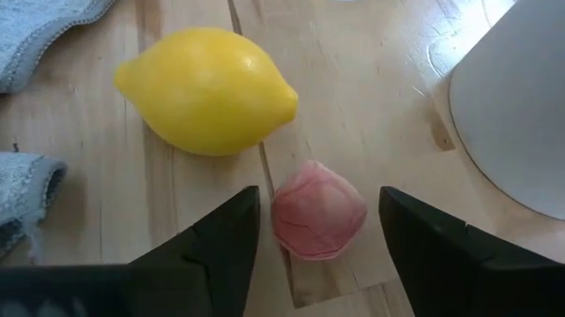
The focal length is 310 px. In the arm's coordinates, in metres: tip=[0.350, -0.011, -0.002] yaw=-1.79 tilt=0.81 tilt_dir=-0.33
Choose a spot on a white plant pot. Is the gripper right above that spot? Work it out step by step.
White plant pot: pixel (535, 111)
Spot straight below the gripper: (328, 199)
Gap right in the picture ≈ 0.071 m
Gap up in the picture ≈ 0.028 m
Picture right, in the arm's axes = (cos(yaw), sin(yaw)) = (cos(-1.79), sin(-1.79)) = (-0.217, -0.976)
Picture up, in the arm's axes = (-sin(yaw), cos(yaw)) = (0.976, -0.217)
Move = gap right × picture right + gap up × picture up = 0.071 × (-0.217, -0.976) + 0.028 × (0.976, -0.217) = (0.012, -0.075) m
New position = tip + move = (0.350, -0.011) + (0.012, -0.075) = (0.362, -0.086) m
Distance to move = √(0.012² + (-0.075)²) = 0.076 m
Lined up (within 0.02 m)? 0.076 ≥ 0.02, so no
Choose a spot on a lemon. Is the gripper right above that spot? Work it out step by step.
Lemon: pixel (204, 90)
Spot straight below the gripper: (328, 199)
Gap right in the picture ≈ -0.043 m
Gap up in the picture ≈ 0.025 m
Picture right, in the arm's axes = (cos(yaw), sin(yaw)) = (cos(-1.79), sin(-1.79)) = (-0.217, -0.976)
Picture up, in the arm's axes = (-sin(yaw), cos(yaw)) = (0.976, -0.217)
Move = gap right × picture right + gap up × picture up = -0.043 × (-0.217, -0.976) + 0.025 × (0.976, -0.217) = (0.034, 0.037) m
New position = tip + move = (0.350, -0.011) + (0.034, 0.037) = (0.384, 0.026) m
Distance to move = √(0.034² + 0.037²) = 0.050 m
Lined up (within 0.02 m)? 0.050 ≥ 0.02, so no
